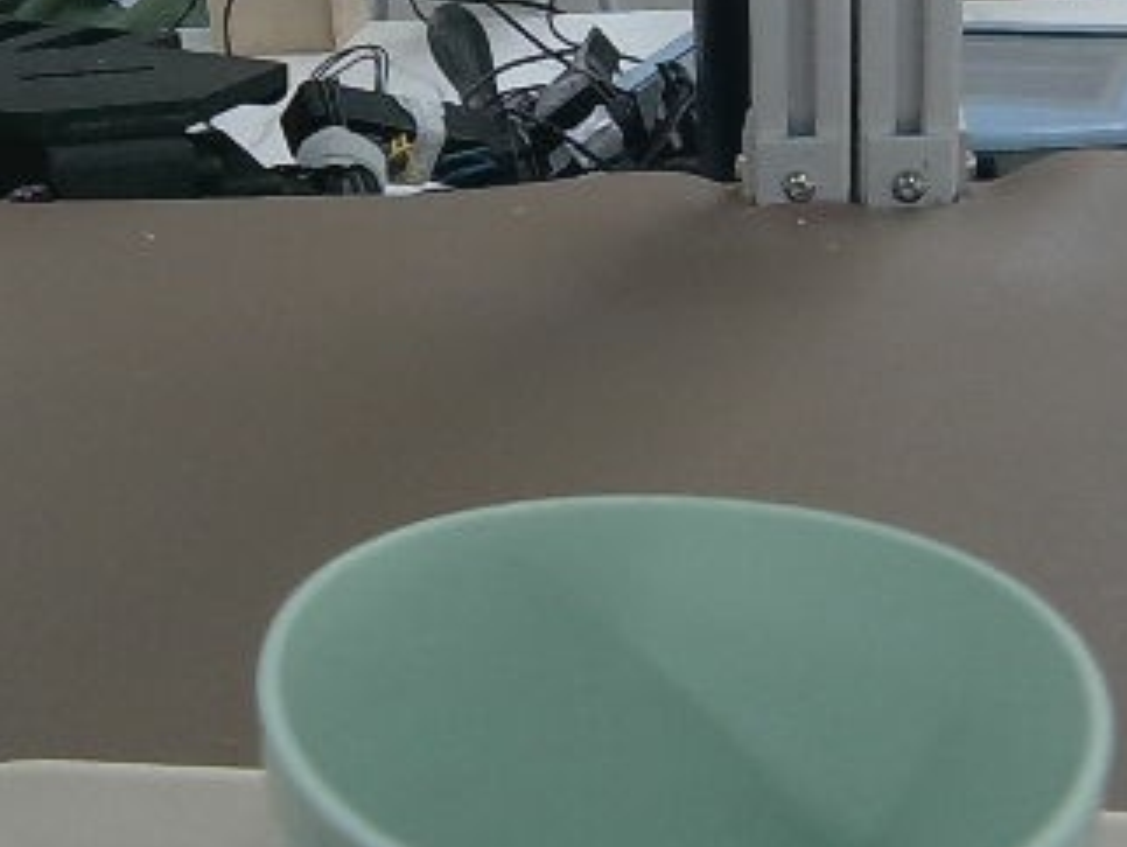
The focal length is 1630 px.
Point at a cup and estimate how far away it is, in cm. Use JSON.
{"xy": [652, 782], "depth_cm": 18.7}
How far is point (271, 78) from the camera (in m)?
0.679
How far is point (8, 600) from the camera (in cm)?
34.3
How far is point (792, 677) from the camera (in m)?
0.183
